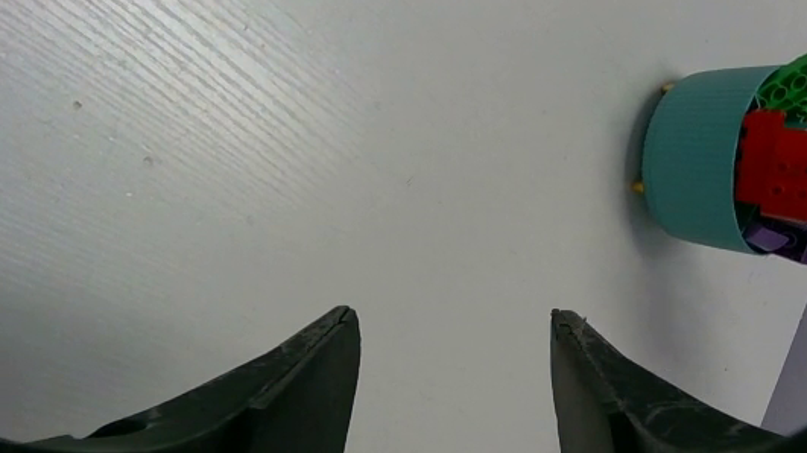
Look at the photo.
Suppose two grippers wait at opposite side edges of the image. Which one, left or right, has the longer reach to the green lego at pixel (795, 82)? Left.
Would turning the camera left reduce the error in centring the round teal bowl at pixel (696, 119)? No.
